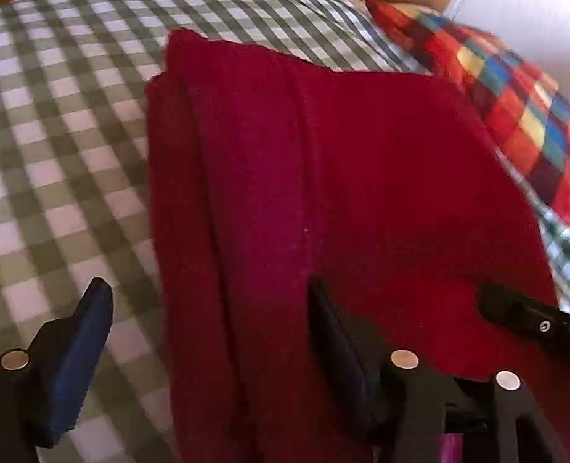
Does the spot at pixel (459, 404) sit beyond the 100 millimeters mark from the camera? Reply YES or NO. NO
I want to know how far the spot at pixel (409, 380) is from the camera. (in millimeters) approx. 78 millimeters
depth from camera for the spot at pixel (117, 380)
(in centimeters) approx. 12.4 centimeters
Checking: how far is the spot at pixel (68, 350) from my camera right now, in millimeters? approx. 77 millimeters
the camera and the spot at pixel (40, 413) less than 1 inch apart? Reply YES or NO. NO
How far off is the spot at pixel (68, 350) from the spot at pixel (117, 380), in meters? approx. 0.056 meters
